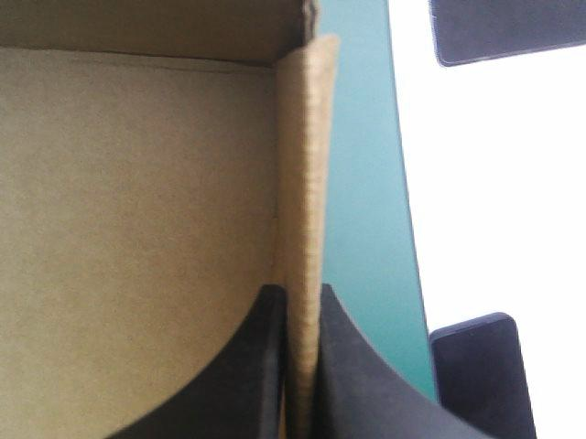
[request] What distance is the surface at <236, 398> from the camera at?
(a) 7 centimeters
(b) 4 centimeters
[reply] (a) 7 centimeters
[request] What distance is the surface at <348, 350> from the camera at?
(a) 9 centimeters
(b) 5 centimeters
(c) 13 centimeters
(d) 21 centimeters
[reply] (a) 9 centimeters
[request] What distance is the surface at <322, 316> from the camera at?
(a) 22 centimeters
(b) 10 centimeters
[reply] (b) 10 centimeters
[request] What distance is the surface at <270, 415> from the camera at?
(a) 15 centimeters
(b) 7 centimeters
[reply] (b) 7 centimeters
